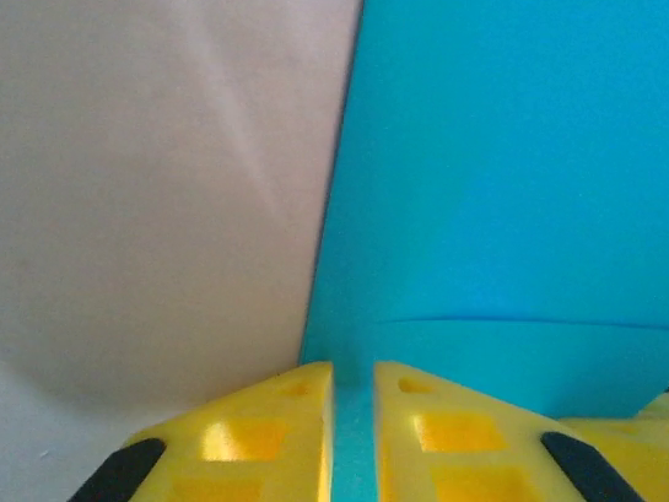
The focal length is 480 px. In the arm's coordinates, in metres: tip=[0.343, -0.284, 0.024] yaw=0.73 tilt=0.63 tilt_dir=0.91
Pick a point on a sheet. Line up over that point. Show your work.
Sheet: at (528, 158)
Spot straight below the gripper: (340, 375)
Gap right in the picture ≈ 0.050 m
Gap up in the picture ≈ 0.037 m
Picture right, in the arm's axes = (cos(yaw), sin(yaw)) = (cos(0.73), sin(0.73)) = (0.745, 0.667)
Picture up, in the arm's axes = (-sin(yaw), cos(yaw)) = (-0.667, 0.745)
Move = gap right × picture right + gap up × picture up = 0.050 × (0.745, 0.667) + 0.037 × (-0.667, 0.745) = (0.013, 0.061) m
Goal = tip + move = (0.343, -0.284) + (0.013, 0.061) = (0.356, -0.223) m
Length of the move = √(0.013² + 0.061²) = 0.062 m
Lined up before moving (within 0.02 m)? 0.062 ≥ 0.02, so no
